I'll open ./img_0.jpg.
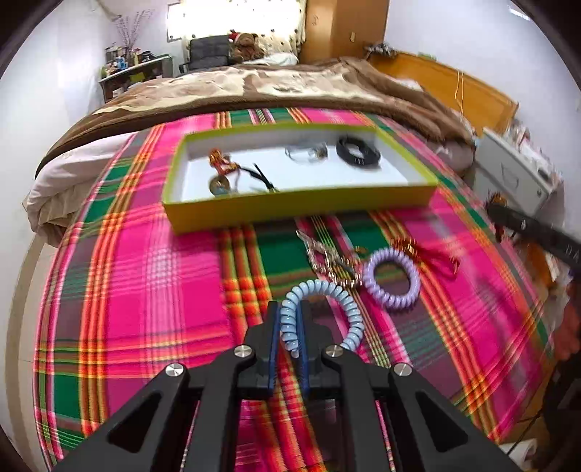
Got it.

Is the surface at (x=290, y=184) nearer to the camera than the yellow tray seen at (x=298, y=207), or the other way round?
The yellow tray seen at (x=298, y=207)

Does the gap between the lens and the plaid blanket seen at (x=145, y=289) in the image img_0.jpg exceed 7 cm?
Yep

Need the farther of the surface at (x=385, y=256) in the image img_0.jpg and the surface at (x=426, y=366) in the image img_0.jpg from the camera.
The surface at (x=385, y=256) in the image img_0.jpg

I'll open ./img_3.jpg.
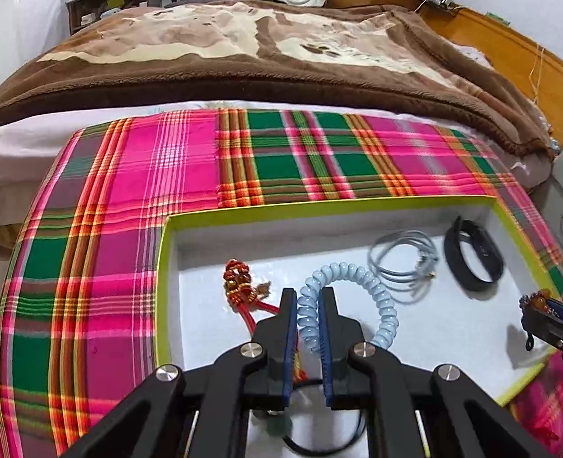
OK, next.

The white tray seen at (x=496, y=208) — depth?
20.2 cm

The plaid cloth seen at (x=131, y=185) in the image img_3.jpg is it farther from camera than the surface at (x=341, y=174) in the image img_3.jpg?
Nope

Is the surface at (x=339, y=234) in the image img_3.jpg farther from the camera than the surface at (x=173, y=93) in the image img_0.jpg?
Nope

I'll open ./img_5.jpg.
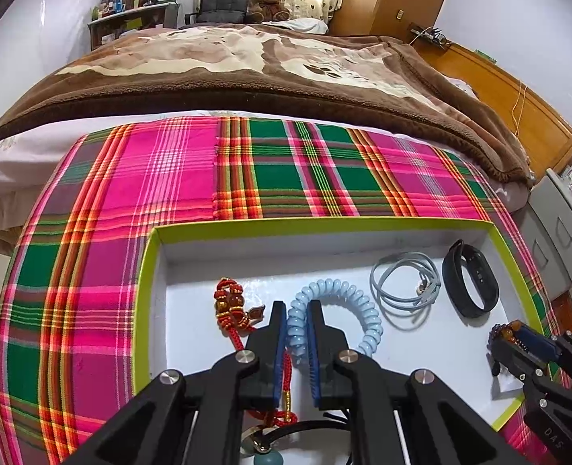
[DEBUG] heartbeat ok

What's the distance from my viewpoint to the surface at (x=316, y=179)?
20.6 cm

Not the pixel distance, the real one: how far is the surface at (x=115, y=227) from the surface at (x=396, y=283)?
19.8 cm

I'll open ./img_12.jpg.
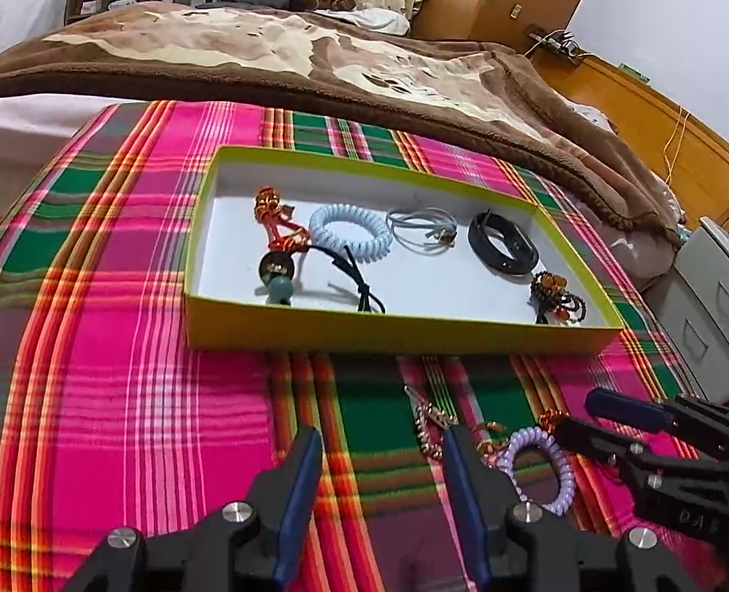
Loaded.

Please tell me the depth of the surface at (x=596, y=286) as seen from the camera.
26.9 cm

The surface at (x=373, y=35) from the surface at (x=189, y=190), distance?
166.4 cm

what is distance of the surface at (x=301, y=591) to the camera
11.1 cm

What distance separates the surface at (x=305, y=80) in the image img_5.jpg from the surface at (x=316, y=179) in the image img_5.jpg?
40.2 cm

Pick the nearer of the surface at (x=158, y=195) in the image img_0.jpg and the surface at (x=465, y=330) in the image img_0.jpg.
The surface at (x=465, y=330) in the image img_0.jpg

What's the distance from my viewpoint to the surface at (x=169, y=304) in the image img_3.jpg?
13.0 cm

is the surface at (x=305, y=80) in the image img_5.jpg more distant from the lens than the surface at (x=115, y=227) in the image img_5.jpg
Yep

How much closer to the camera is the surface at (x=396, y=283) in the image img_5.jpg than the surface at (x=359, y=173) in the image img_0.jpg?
9.7 cm

